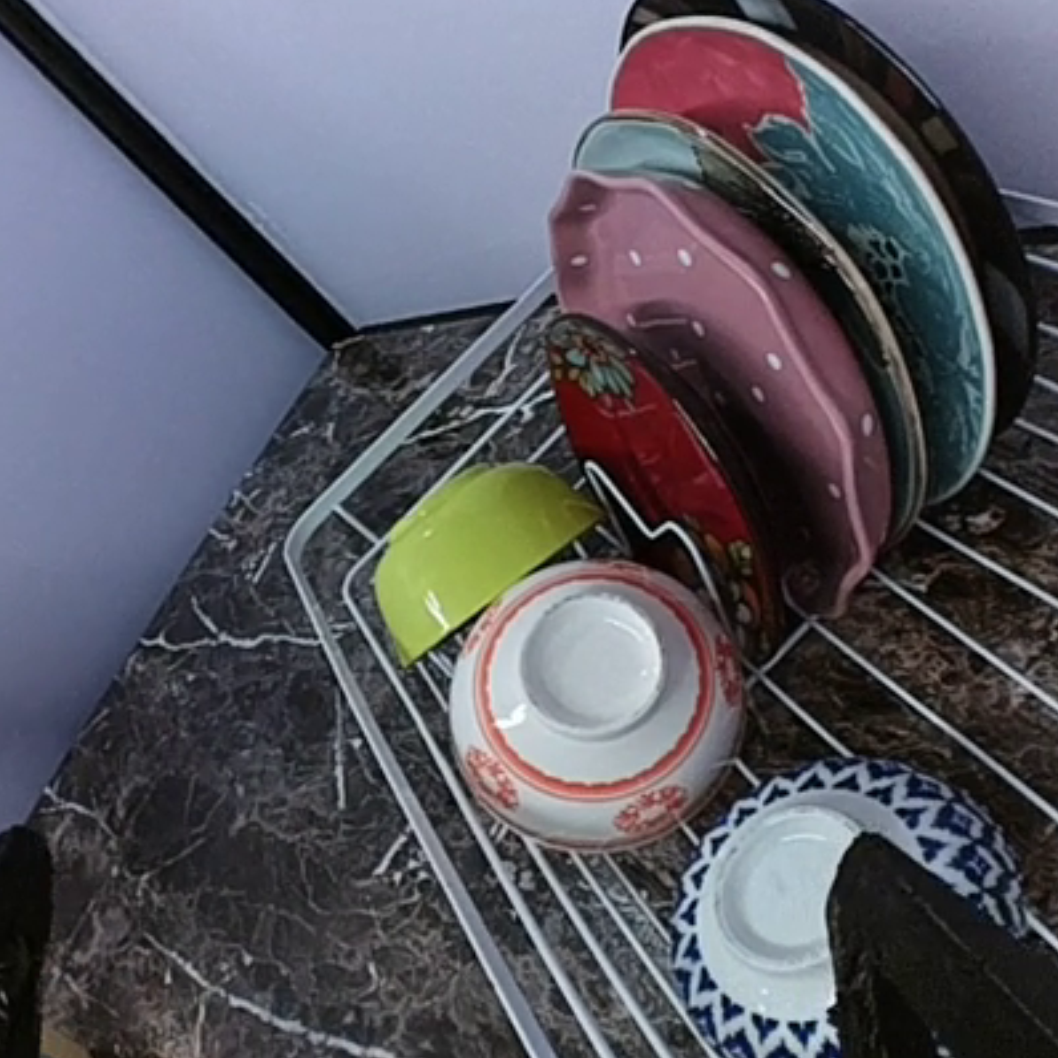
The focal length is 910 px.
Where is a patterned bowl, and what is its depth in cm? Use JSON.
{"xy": [599, 681], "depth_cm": 28.1}
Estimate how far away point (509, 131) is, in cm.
58.8
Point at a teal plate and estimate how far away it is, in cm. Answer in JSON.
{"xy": [727, 75], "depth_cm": 29.5}
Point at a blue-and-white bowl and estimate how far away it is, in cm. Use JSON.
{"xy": [750, 955], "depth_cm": 21.1}
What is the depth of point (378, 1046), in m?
0.35
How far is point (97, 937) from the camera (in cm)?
52.4
